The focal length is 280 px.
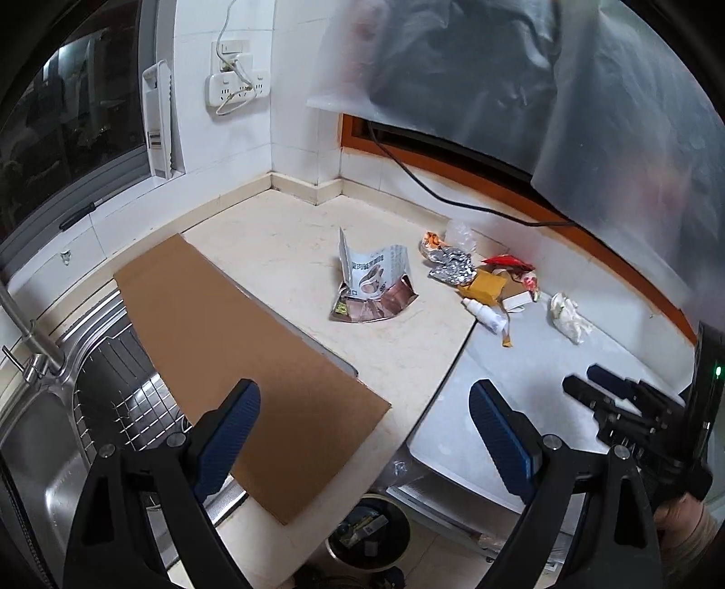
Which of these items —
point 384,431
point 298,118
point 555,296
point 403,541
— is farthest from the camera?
point 403,541

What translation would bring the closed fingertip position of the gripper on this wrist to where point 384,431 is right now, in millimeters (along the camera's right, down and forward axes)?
(24, 92, 132)

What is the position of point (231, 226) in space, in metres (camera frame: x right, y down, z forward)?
(-0.256, -0.158, 0.494)

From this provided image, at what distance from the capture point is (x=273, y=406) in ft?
0.859

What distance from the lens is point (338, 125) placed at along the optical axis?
1.604 feet

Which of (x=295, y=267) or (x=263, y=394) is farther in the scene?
(x=295, y=267)

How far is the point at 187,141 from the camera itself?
0.383 metres

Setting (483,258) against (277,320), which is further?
(483,258)

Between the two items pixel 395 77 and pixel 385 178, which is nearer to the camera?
pixel 395 77

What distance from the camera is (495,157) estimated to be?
0.372 meters

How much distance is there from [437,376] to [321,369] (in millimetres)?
134

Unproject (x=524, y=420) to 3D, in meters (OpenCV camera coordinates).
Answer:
(0.054, 0.038, 0.076)

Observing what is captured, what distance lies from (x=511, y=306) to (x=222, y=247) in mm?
495

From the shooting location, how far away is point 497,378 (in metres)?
0.318

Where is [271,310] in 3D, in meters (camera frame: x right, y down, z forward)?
(-0.119, 0.006, 0.359)

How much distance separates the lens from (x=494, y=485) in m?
0.225

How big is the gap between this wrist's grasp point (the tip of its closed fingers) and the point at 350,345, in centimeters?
20.3

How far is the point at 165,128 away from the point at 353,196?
438 millimetres

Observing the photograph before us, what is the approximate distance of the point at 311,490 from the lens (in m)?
0.209

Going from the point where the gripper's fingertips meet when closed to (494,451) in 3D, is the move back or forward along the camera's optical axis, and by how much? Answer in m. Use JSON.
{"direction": "back", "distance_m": 0.051}

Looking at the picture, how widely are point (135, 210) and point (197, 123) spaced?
0.200 m

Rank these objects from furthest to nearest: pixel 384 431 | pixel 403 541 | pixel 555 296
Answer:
pixel 403 541
pixel 555 296
pixel 384 431

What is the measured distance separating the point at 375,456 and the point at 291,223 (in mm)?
433

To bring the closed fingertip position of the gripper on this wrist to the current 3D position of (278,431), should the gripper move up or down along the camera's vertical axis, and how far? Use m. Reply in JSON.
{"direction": "down", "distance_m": 0.087}

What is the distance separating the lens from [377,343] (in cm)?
33.9

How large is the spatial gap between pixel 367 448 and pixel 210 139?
58.4 centimetres

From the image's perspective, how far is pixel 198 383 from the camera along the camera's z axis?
26.6 cm
